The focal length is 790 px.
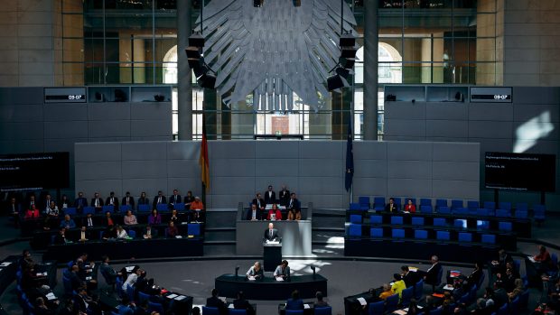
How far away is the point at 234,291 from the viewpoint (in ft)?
57.6

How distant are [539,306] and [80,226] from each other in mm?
13070

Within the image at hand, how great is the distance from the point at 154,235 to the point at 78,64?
375 inches

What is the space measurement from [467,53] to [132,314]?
1821 cm

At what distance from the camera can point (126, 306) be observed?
14789 millimetres

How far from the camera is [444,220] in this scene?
74.0ft

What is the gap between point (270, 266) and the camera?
779 inches

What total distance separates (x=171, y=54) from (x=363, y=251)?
11.2 m

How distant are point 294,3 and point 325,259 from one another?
804 cm

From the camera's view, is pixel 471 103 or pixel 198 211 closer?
pixel 198 211

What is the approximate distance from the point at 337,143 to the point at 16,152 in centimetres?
1112

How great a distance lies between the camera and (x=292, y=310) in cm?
1538

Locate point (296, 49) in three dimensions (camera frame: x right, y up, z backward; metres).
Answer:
(0.36, 2.36, -17.23)

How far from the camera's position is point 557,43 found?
27.6 metres

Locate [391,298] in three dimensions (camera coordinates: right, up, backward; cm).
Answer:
(223, -281, -1577)

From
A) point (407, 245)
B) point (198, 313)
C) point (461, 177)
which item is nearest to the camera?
point (198, 313)

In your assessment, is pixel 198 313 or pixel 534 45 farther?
pixel 534 45

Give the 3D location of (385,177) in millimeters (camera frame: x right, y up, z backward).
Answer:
(3503, -661, -26297)

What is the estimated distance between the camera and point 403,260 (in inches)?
836

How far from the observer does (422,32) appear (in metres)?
28.5

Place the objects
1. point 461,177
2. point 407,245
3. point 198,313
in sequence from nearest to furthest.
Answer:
point 198,313, point 407,245, point 461,177

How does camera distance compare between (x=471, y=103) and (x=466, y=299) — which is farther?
(x=471, y=103)

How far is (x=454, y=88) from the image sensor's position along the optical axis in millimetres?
27875
